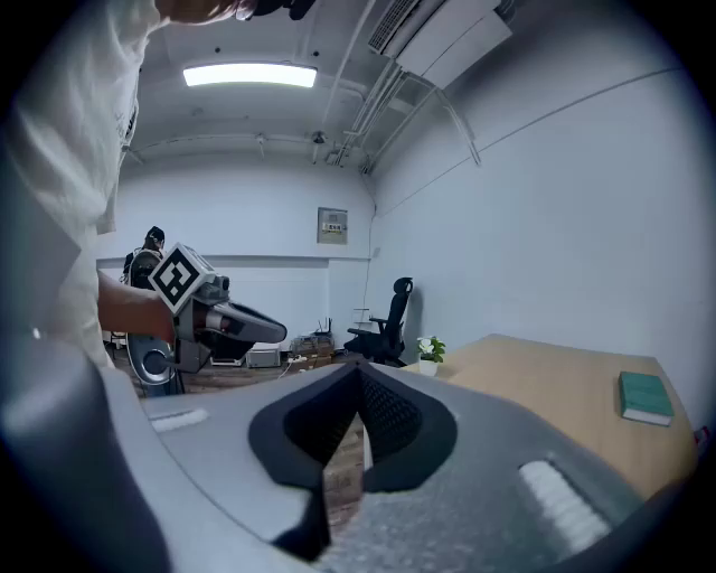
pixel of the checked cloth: checked cloth not visible
